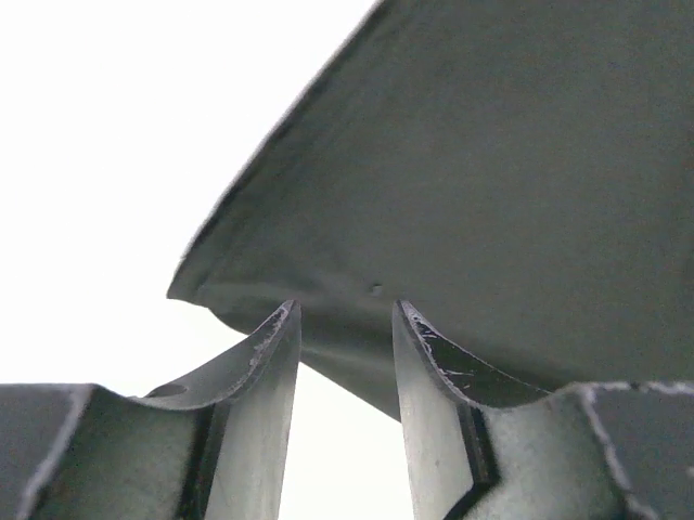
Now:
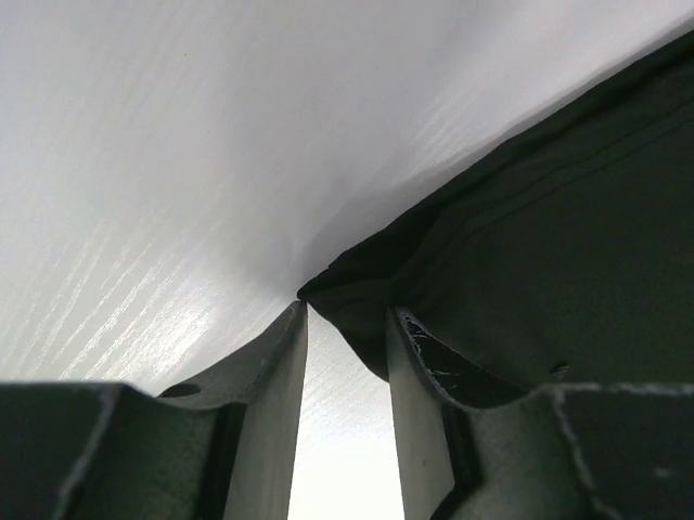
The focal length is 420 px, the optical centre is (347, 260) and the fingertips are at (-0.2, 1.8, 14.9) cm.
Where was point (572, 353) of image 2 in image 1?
[384, 271]
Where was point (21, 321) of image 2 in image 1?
out of view
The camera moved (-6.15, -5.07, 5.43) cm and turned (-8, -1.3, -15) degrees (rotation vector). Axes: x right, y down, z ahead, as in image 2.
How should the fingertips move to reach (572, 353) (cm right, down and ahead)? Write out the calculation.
Same point in image 1: (384, 271)
Lens distortion: small
Corrected for the turn = (384, 271) rotated by (8, 1.3, 15) degrees = (397, 223)
Parallax in x = 397 - 572 = -175 px
Pixels from centre = 397 - 347 = 50 px
Depth = (focal length * move right - pixels from centre * move ahead) / parallax = (420 * (-6.15) - 50 * 5.43) / (-175) = (-2583 - 271.5) / (-175) = -2854.5 / (-175) = 16.3 cm
Right of the camera ≈ 8.9 cm
Down from the camera ≈ 3.7 cm
From the fingertips = (right, down, depth) - fingertips = (8.9, 3.7, 16.3) - (-0.2, 1.8, 14.9) = (9.1, 1.9, 1.4) cm
Would closing now pinch that exact spot? no
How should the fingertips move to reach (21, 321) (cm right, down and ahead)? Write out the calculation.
Same point in image 1: out of view, so can't triangulate
Depth ≈ 17.2 cm
Right of the camera ≈ -13.6 cm
Down from the camera ≈ 2.5 cm
From the fingertips = (right, down, depth) - fingertips = (-13.6, 2.5, 17.2) - (-0.2, 1.8, 14.9) = (-13.4, 0.7, 2.3) cm
Would closing now pinch that exact spot? no
